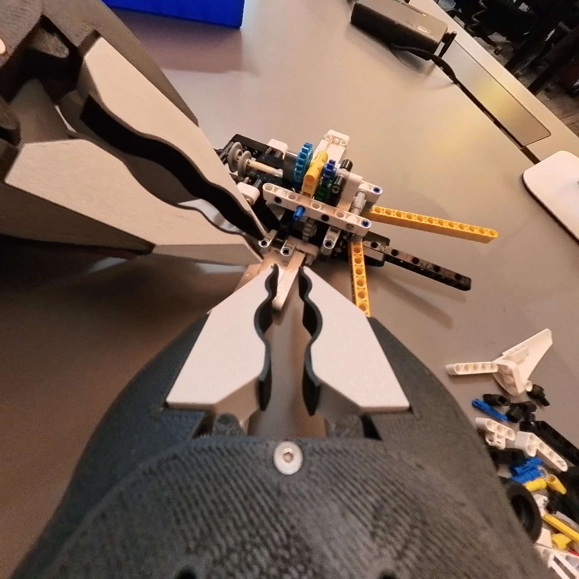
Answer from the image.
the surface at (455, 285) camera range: 181 mm
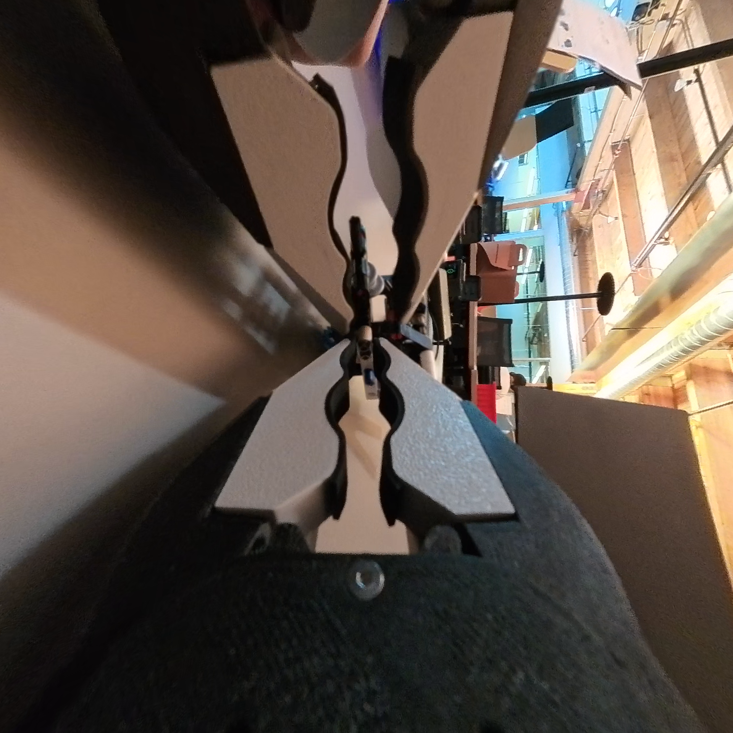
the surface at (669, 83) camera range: 4415 mm
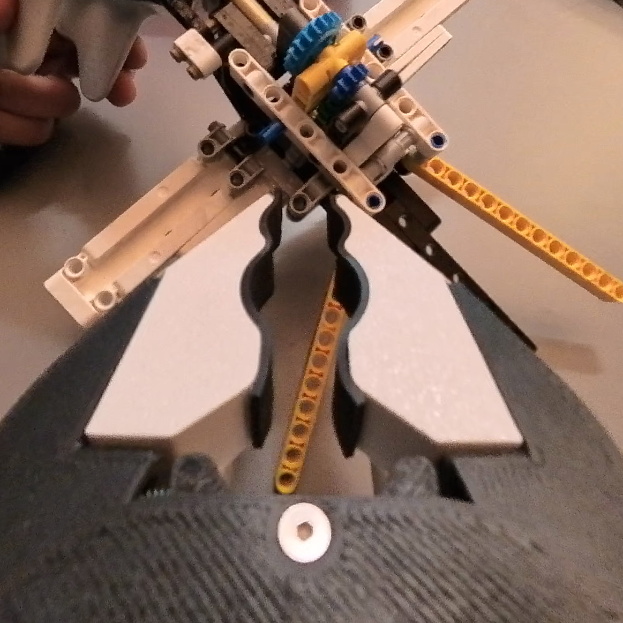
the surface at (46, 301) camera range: 188 mm
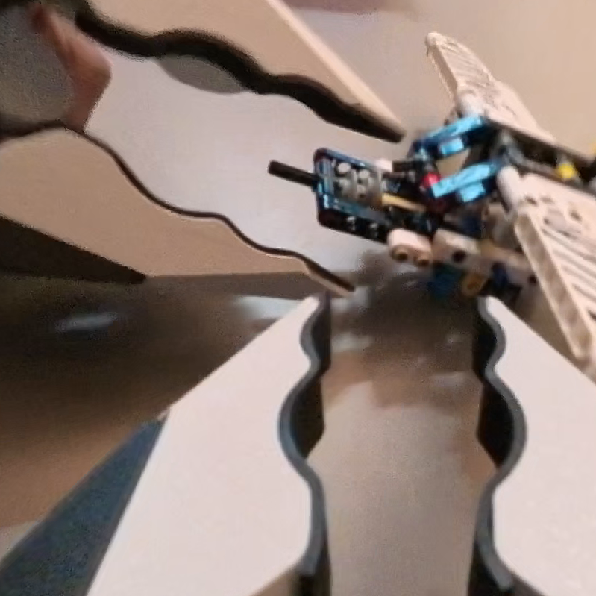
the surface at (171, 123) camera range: 283 mm
